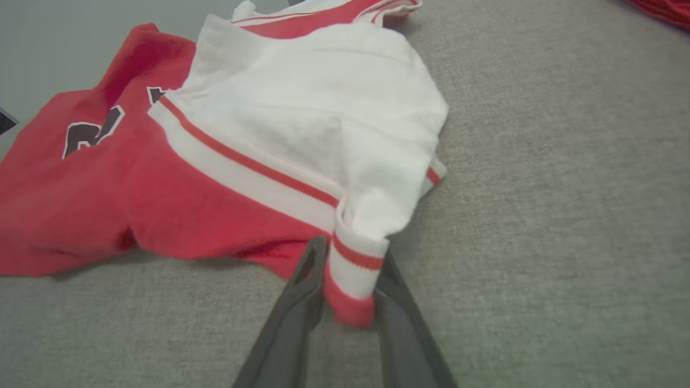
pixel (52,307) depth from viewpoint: 12.5 centimetres
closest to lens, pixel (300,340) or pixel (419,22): Pixel (300,340)
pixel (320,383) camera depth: 8.0 centimetres
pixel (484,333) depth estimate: 7.7 centimetres
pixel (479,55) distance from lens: 14.9 centimetres
